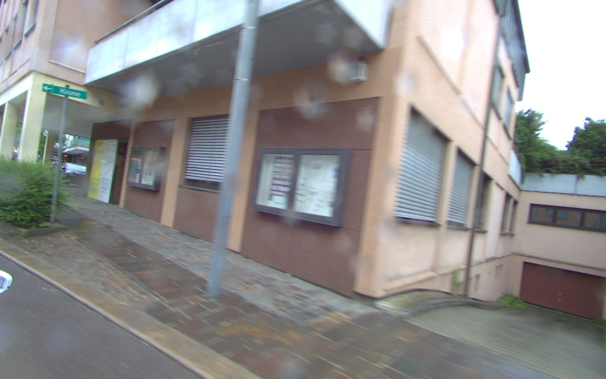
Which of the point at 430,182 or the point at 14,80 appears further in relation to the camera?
the point at 14,80

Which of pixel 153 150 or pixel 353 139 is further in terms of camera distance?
pixel 153 150

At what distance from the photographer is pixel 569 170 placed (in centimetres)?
1646

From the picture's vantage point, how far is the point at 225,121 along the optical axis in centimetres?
745

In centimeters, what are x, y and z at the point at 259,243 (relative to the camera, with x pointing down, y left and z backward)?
(84, 87, -608)

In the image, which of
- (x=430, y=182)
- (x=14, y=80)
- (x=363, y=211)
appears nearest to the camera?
(x=363, y=211)

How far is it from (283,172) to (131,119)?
24.7 ft

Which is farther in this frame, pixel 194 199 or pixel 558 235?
pixel 558 235

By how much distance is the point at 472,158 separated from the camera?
798 centimetres

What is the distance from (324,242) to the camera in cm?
510

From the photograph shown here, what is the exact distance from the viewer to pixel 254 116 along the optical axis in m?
6.52

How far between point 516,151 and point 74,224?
17.3 meters

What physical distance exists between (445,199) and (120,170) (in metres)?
11.0

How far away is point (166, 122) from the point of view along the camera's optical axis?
355 inches

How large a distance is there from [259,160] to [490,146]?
7665 mm

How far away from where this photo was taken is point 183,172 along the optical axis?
830cm

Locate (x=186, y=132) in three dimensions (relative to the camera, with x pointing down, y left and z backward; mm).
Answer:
(-1670, 3134, -8279)

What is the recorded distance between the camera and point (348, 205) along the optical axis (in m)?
4.92

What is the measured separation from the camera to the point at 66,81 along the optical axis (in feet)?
29.3

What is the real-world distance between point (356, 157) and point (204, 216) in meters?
4.15

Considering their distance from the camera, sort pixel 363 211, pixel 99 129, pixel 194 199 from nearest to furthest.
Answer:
pixel 363 211 → pixel 194 199 → pixel 99 129

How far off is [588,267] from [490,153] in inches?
442

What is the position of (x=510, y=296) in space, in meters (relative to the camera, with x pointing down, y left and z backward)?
(5.13, -11.11, -16.80)
